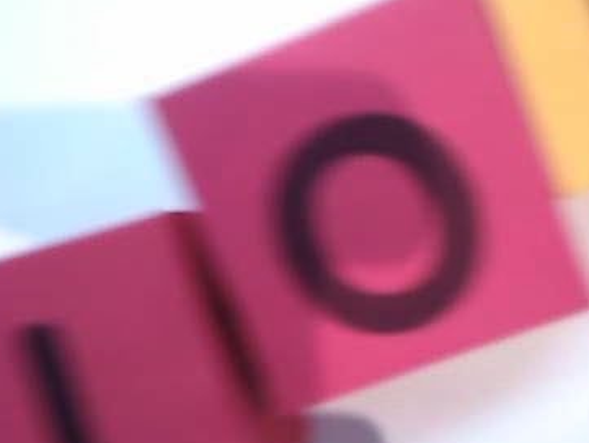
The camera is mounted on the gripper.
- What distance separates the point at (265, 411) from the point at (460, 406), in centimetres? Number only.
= 5.4
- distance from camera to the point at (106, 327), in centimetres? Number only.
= 11.0
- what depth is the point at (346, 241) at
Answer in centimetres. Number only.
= 10.4
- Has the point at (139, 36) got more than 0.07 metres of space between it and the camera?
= Yes
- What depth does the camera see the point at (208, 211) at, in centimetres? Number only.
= 10.6
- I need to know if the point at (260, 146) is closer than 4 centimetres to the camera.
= No
